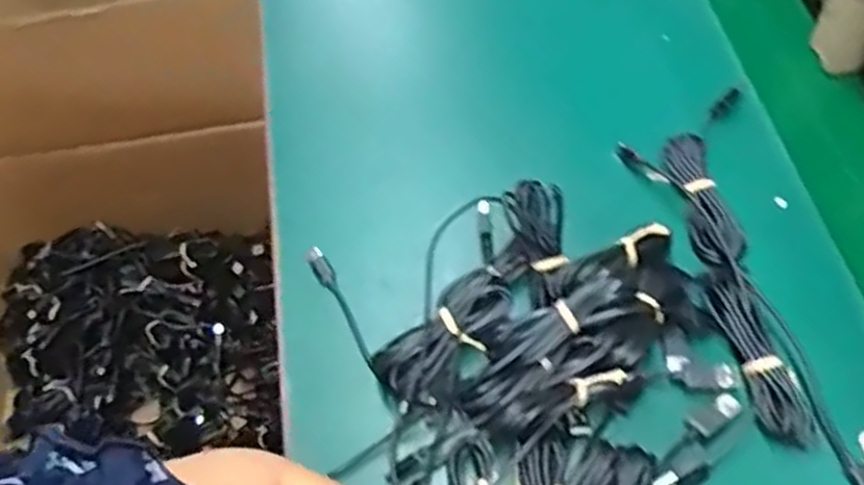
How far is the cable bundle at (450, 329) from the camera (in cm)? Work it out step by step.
Edge pixels: (390, 394), (509, 288)
Physical span ≈ 9.2 cm
Span in pixels = √((509 - 390)² + (394 - 288)²) = 159 px
Focal length ≈ 790 px
Depth = focal length × physical span / span in pixels = 790 × 9.2 / 159 = 45.7 cm
